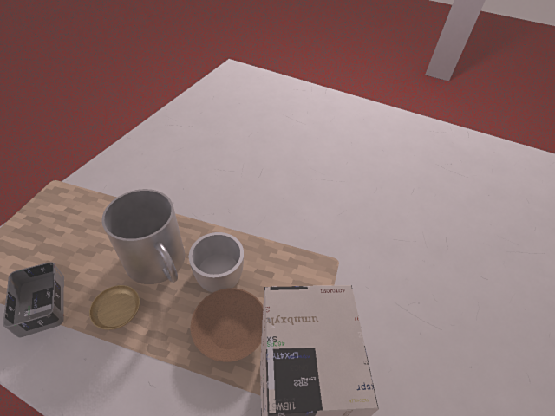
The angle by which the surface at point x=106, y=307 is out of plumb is 90 deg.
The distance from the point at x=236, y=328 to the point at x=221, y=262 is 10.9 cm.
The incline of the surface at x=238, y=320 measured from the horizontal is 0 deg.
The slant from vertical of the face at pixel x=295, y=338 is 90 deg.
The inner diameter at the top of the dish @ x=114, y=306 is 6.2 cm.
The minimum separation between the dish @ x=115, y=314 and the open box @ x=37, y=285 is 3.6 cm.
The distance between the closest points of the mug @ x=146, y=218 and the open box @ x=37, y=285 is 8.4 cm.
